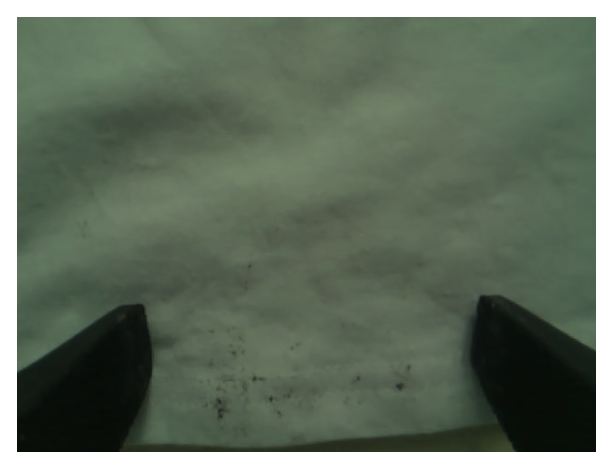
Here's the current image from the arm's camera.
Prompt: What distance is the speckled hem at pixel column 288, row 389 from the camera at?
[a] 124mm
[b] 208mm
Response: a

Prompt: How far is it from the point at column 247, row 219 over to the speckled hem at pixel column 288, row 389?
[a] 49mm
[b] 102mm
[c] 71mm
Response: a

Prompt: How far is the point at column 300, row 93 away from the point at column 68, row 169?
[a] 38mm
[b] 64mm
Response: b

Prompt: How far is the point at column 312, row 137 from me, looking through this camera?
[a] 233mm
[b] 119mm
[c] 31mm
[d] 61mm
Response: b

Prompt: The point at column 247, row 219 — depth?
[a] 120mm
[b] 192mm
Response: a

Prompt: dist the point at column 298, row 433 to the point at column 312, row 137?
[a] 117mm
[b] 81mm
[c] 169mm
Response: b

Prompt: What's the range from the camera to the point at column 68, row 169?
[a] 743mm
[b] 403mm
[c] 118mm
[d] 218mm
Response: c

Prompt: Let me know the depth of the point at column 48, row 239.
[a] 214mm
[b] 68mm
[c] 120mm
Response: c

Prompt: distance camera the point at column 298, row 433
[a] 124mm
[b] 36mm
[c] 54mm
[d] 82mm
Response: a

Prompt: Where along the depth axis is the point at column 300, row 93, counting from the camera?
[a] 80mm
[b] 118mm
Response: b

